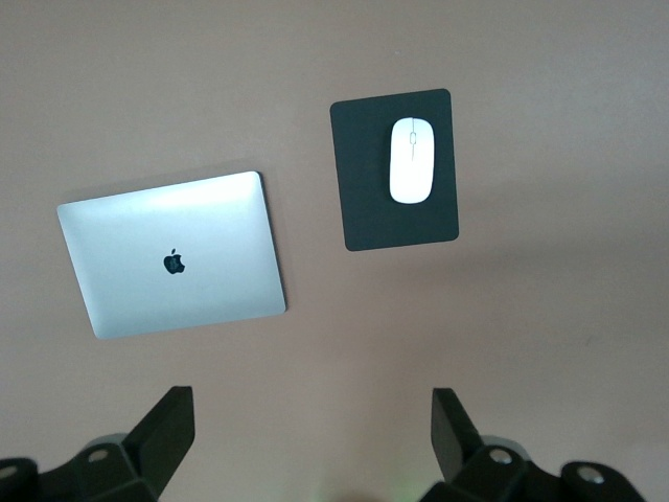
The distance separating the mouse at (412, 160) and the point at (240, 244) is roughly 26.7 centimetres.
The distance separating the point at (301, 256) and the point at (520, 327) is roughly 34.8 centimetres.
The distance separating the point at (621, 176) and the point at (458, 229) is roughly 23.7 centimetres.
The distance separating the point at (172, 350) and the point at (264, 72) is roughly 43.7 centimetres.
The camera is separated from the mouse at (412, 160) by 53.8 centimetres.
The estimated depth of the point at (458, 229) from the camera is 58.4 centimetres.
